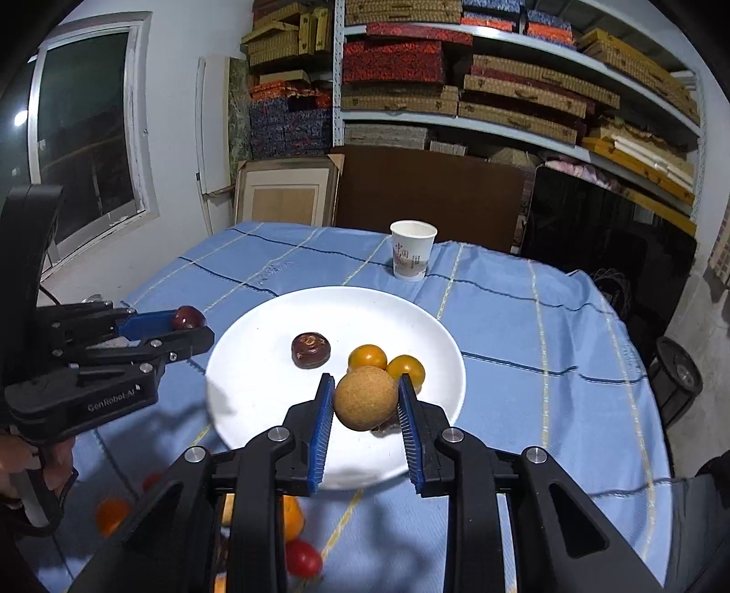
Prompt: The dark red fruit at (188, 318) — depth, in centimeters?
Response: 16.1 cm

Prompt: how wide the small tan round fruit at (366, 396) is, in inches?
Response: 1.1 in

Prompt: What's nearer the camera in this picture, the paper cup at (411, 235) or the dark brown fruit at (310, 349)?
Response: the dark brown fruit

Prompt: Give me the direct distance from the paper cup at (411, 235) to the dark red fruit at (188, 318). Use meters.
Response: 0.326 m

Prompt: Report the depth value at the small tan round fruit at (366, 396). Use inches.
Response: 4.3 in

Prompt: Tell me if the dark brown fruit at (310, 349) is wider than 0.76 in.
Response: yes

